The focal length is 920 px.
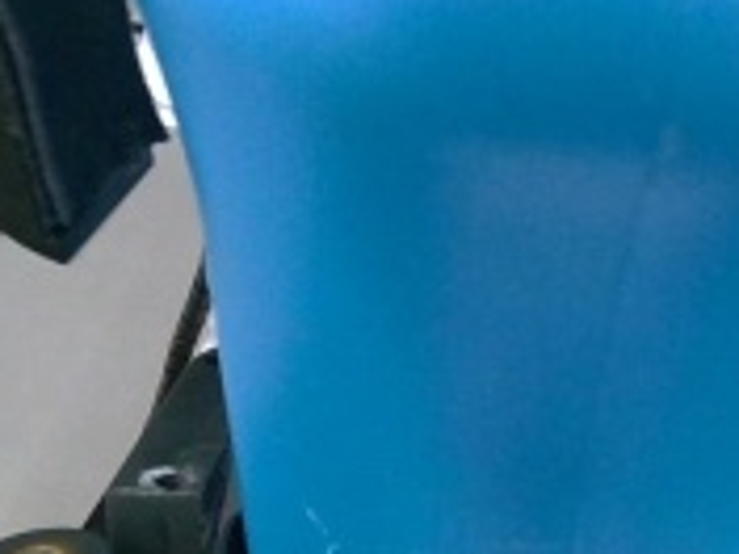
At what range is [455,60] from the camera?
39 mm

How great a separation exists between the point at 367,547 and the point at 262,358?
0.01 metres

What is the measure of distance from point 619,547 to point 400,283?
0.02 m

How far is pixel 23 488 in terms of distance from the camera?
114.1 centimetres

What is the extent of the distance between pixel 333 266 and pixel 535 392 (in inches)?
0.50

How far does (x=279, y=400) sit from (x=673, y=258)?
0.03 m

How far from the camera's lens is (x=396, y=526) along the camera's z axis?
56 millimetres

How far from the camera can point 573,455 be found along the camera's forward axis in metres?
0.05

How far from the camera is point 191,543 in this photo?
73 millimetres

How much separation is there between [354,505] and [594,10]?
0.109 feet

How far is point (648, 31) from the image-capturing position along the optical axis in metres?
0.04

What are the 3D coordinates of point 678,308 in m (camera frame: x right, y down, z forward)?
(0.016, 0.002, 0.045)

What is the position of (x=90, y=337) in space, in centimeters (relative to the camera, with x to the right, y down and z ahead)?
(-40.9, 9.2, 135.7)

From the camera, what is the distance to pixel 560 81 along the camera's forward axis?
0.127 feet

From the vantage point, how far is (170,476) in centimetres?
7.6

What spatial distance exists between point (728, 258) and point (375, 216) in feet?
0.06

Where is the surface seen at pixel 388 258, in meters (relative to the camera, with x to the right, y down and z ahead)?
(0.001, -0.001, 0.046)

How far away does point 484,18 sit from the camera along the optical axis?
0.04 metres
